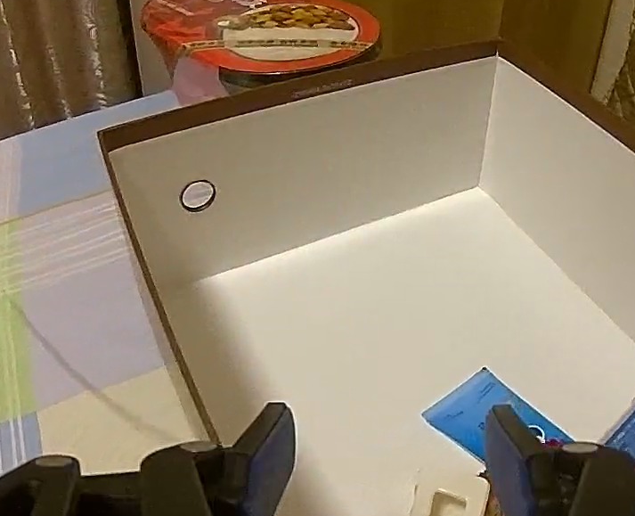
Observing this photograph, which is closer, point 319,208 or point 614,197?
point 614,197

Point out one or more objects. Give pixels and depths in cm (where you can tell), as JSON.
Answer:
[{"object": "small blue packet", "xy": [478, 411]}, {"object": "red instant noodle bowl", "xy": [264, 31], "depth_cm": 44.2}, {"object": "brown-rimmed white box", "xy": [495, 133], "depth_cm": 41.6}]

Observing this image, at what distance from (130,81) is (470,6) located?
93.9 centimetres

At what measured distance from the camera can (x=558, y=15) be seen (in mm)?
770

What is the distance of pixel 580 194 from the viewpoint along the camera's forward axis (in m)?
0.36

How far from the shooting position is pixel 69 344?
36.6 cm

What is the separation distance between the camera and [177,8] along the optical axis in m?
0.48

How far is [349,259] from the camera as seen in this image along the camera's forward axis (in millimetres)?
407

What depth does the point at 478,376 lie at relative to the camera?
33.7cm

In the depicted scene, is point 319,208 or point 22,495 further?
point 319,208

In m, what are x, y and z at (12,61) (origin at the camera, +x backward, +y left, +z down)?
(-1.288, 0.669, -0.419)

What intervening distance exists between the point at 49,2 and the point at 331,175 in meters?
1.14

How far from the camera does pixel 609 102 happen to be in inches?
30.03

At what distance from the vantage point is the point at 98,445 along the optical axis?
1.040 ft

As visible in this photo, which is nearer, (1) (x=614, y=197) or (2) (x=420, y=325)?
(1) (x=614, y=197)

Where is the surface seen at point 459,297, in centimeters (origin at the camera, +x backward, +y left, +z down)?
(-38.2, -8.3, 2.3)

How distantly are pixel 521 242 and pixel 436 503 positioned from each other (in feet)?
0.68

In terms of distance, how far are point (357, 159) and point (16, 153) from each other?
29.9cm
